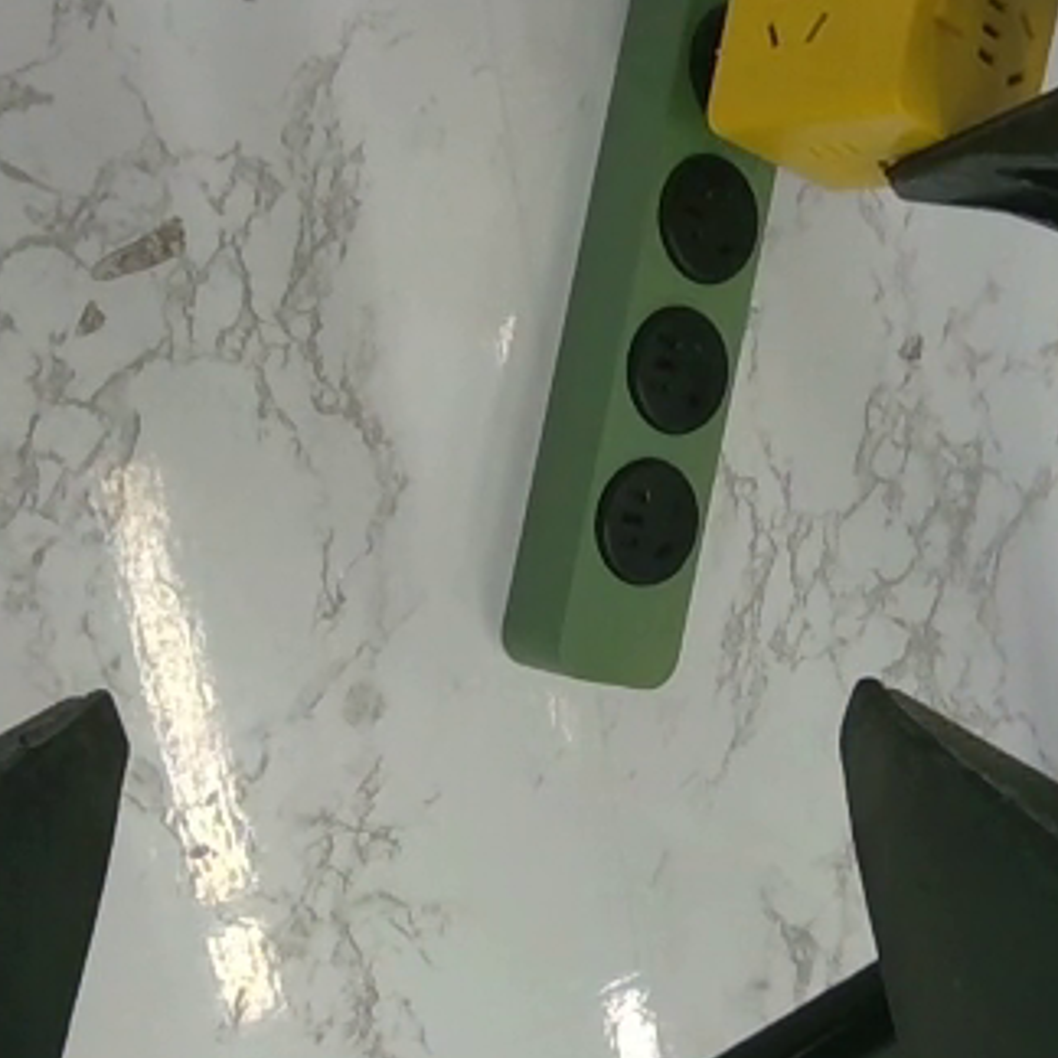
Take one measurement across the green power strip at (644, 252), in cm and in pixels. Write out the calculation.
Real size ≈ 5.1 cm
Endpoints: (584, 240), (754, 274)
Apparent size = √((754 - 584)² + (274 - 240)²) = 173 px
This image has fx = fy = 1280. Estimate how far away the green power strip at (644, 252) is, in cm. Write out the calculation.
Depth = focal length × real size / apparent size = 1280 × 5.1 / 173 = 37.7 cm
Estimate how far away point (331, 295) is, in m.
0.342
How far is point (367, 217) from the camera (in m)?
0.345
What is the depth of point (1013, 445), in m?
0.503
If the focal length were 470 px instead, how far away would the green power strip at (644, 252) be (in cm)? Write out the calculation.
Depth = focal length × real size / apparent size = 470 × 5.1 / 173 = 13.9 cm
